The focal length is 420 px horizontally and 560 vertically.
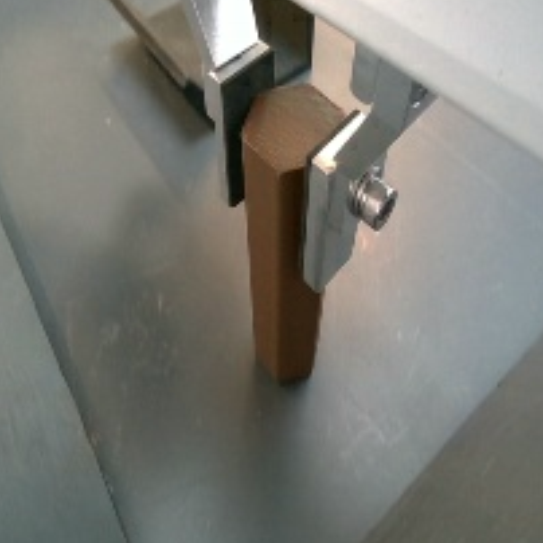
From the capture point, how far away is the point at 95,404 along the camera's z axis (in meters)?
0.199

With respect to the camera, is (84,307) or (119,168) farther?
(119,168)

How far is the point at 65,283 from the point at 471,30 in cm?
22.5

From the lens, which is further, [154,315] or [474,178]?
[474,178]

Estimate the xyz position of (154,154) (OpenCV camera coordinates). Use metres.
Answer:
(-0.078, -0.058, 0.281)

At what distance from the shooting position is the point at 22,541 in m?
0.136

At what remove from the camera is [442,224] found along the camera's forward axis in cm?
24.6

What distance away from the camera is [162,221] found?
25.2cm

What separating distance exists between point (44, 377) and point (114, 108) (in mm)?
173

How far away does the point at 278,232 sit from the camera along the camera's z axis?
0.448ft

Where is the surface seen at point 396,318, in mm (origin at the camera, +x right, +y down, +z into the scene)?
(65, 18, 217)

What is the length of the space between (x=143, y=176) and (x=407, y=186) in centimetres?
16.6

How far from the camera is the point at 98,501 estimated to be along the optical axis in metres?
0.162

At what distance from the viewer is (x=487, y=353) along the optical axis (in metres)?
0.207

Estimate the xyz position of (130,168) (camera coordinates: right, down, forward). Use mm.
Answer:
(-93, -51, 276)

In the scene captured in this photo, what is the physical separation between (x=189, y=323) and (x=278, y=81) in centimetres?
15.8

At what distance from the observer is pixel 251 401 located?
0.198 metres

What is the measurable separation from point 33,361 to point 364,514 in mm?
155

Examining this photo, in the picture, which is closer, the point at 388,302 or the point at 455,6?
the point at 455,6

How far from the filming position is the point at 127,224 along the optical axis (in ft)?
0.828

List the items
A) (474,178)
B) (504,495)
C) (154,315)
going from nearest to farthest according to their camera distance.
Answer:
(504,495), (154,315), (474,178)

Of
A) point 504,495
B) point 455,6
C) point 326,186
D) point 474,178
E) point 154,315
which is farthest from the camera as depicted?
point 474,178
